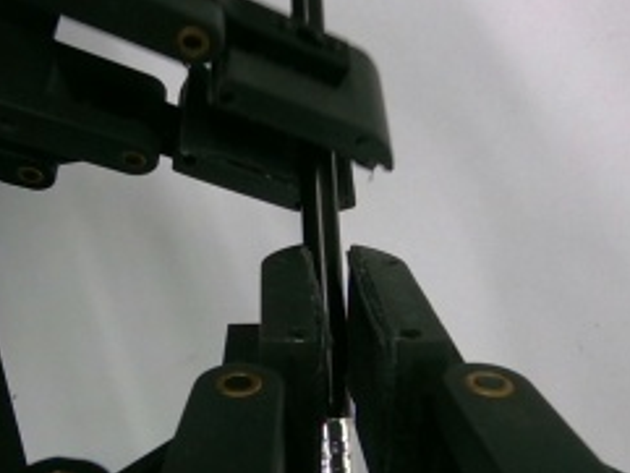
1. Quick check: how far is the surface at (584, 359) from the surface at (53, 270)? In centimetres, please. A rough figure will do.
20
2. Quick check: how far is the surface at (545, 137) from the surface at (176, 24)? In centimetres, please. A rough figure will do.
16
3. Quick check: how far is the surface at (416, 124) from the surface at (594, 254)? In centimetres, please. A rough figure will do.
8
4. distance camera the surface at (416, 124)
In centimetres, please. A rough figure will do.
22
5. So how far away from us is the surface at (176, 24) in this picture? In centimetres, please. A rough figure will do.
9
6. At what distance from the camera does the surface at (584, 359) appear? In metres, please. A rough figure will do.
0.19
